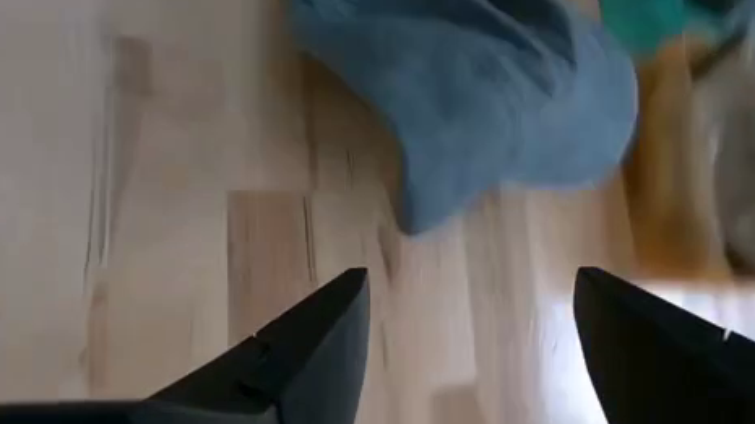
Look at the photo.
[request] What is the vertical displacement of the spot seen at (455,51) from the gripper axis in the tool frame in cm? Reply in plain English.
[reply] 3.4 cm up.
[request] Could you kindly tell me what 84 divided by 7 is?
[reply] It is 12
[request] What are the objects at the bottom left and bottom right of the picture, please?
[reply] Black gripper fingers
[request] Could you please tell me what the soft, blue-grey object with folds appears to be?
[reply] It appears to be a piece of fabric.
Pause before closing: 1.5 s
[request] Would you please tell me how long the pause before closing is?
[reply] The pause before closing is 1.5 seconds.
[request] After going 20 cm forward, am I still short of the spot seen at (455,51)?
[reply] Nope.
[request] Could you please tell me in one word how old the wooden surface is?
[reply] Unknown; the photo can't show its age.
